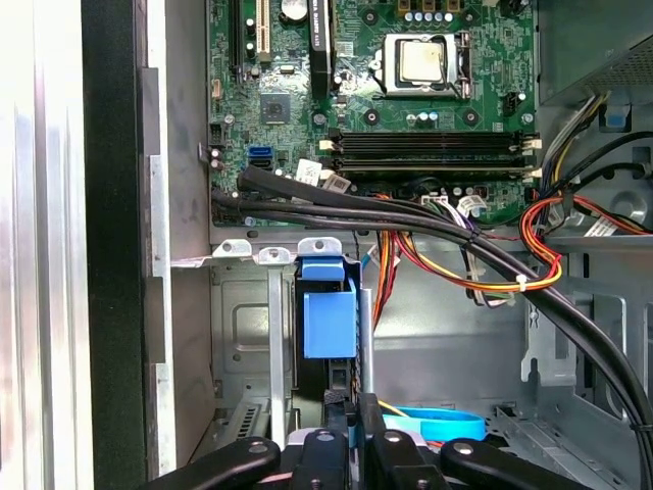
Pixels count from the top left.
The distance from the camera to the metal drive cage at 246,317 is 310 millimeters.
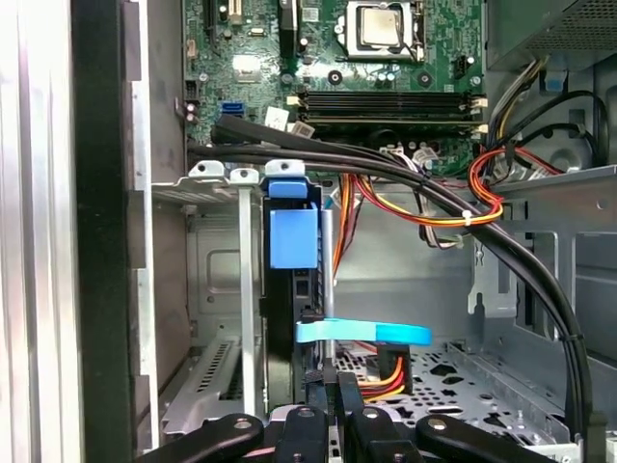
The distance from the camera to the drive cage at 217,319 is 318 millimeters.
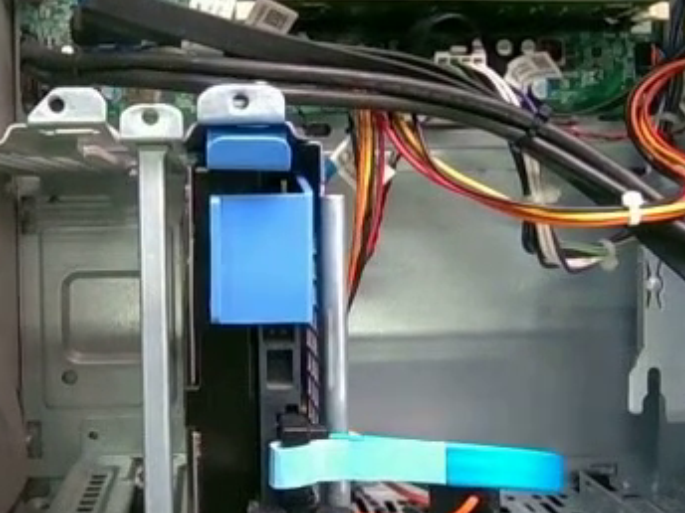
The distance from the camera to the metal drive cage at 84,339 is 299 millimeters.
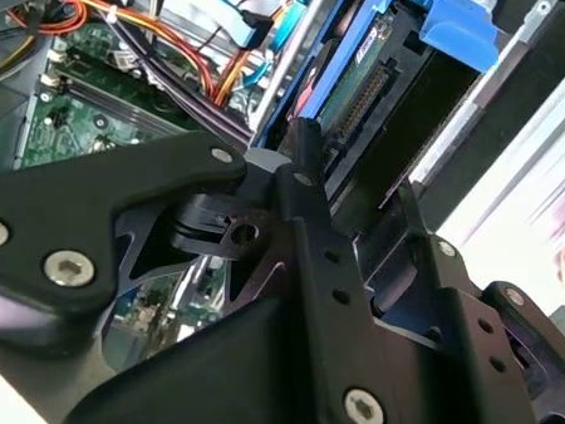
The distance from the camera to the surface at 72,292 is 66 millimeters.
